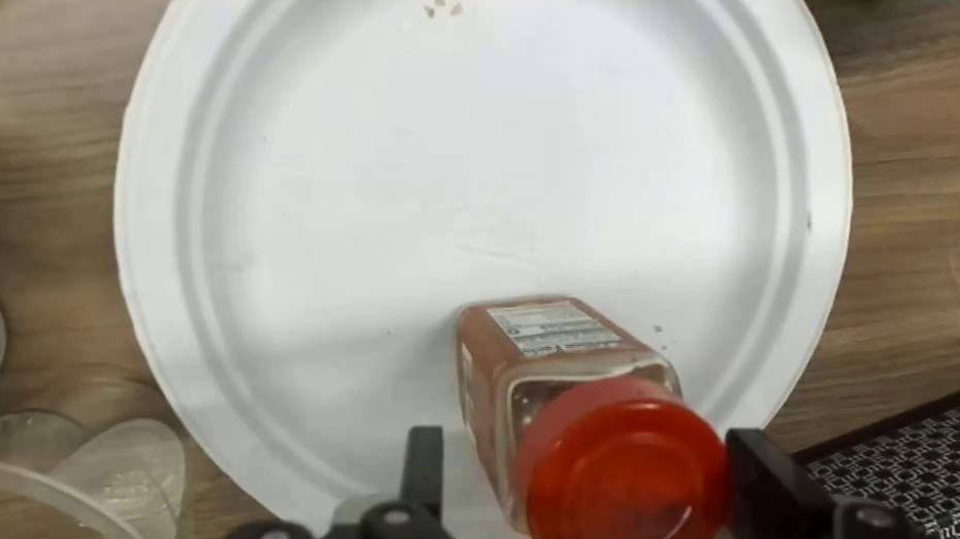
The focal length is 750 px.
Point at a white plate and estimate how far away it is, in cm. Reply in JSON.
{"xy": [401, 156], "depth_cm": 23.0}
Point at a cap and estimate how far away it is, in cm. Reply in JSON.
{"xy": [621, 459], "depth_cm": 14.8}
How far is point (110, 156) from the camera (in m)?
0.220
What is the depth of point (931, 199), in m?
0.256
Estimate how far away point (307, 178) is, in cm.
22.7
